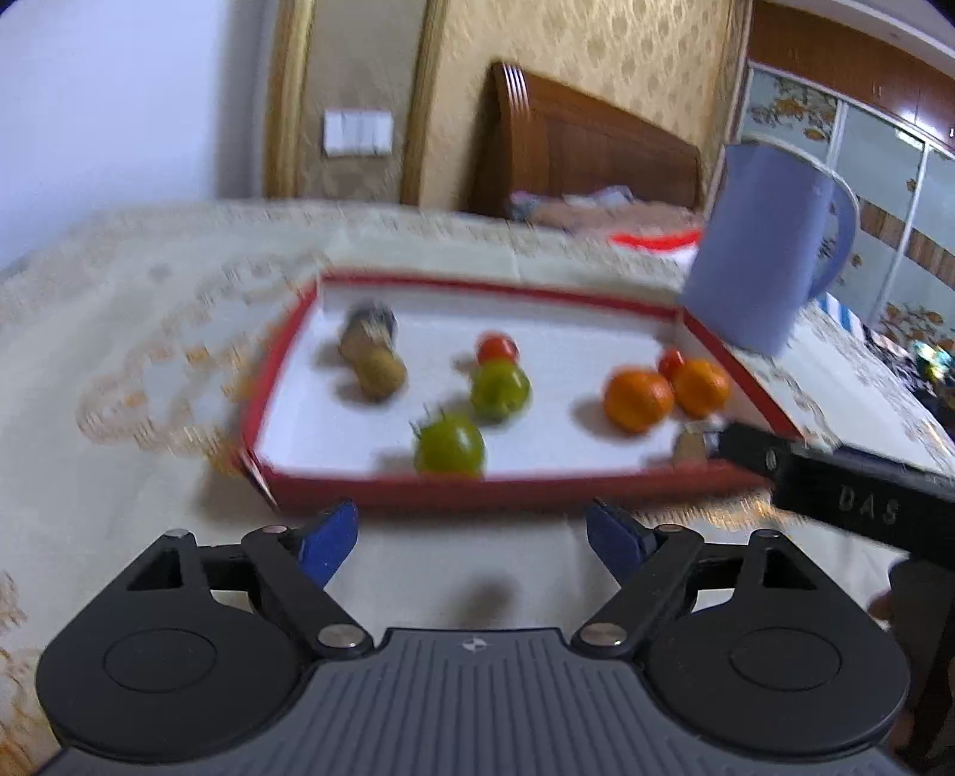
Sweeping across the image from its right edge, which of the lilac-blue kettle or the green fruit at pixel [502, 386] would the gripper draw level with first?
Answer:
The lilac-blue kettle.
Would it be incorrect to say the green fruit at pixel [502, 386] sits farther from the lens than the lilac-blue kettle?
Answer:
Yes.
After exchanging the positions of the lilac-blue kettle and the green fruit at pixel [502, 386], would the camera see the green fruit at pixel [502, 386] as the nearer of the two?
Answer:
No.
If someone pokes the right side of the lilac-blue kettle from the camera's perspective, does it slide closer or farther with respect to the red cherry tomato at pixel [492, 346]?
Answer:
Closer.
